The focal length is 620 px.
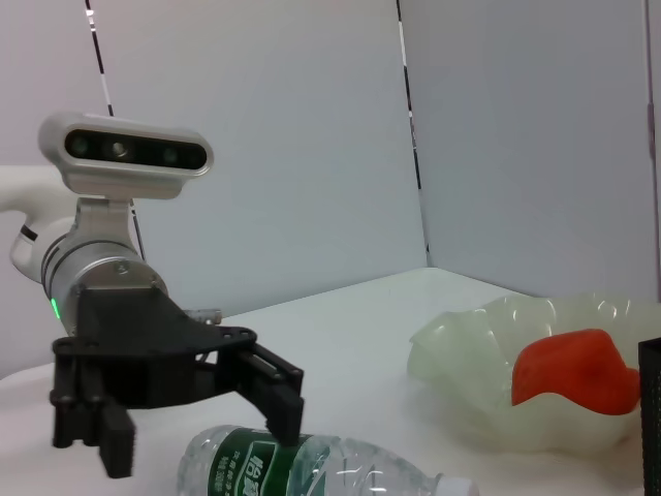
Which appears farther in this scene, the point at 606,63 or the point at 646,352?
the point at 606,63

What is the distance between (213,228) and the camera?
33.49 inches

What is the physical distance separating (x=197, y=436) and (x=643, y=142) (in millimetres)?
450

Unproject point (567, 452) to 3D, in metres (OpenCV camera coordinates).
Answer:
(0.153, 0.134, 0.419)

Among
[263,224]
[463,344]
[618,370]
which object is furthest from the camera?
[263,224]

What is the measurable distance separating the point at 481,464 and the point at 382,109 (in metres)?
0.587

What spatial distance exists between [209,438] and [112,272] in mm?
120

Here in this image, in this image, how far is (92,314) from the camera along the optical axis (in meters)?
0.310

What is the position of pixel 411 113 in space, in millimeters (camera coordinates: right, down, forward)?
(108, -198, 909)

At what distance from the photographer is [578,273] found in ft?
2.207

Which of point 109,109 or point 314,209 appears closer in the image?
point 109,109

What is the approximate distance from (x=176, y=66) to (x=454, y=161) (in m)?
0.381

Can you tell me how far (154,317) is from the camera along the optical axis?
12.31 inches

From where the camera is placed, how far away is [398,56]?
0.891 m

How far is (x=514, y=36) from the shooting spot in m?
0.681

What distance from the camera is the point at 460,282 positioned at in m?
0.852

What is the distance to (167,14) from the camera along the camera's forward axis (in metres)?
0.781

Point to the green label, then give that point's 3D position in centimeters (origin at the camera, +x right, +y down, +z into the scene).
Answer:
[266,471], at (-4.0, 12.6, 35.6)
